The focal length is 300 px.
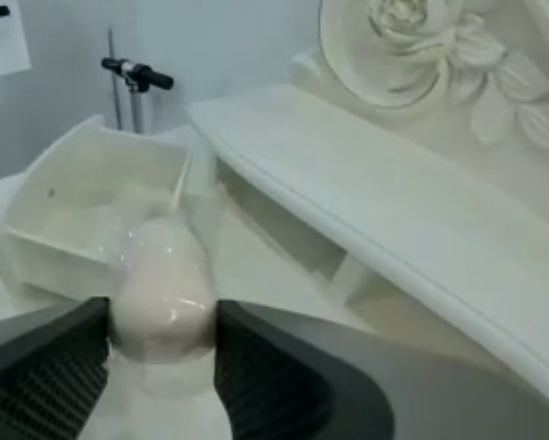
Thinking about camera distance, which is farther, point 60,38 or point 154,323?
point 60,38

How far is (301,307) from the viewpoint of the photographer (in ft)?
0.742

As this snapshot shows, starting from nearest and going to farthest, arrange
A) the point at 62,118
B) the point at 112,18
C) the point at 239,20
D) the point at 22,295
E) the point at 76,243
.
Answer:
the point at 22,295 → the point at 76,243 → the point at 239,20 → the point at 112,18 → the point at 62,118

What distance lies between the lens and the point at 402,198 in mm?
188

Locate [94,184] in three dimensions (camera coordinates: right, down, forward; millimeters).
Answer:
(-166, -29, 246)

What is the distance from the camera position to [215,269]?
0.233m

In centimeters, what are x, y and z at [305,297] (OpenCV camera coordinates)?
(2.4, 5.7, 23.3)

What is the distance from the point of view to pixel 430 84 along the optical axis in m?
0.209

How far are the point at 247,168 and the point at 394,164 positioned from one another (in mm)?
107

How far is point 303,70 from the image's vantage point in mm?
279

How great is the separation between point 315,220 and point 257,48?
293 mm

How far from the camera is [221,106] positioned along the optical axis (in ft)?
0.803

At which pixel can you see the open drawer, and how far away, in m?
[36, 249], 0.139 m

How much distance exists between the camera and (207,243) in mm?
248

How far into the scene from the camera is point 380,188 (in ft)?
0.630

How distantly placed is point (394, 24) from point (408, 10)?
1.4cm

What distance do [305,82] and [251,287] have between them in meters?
0.199

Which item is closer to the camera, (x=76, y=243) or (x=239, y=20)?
(x=76, y=243)
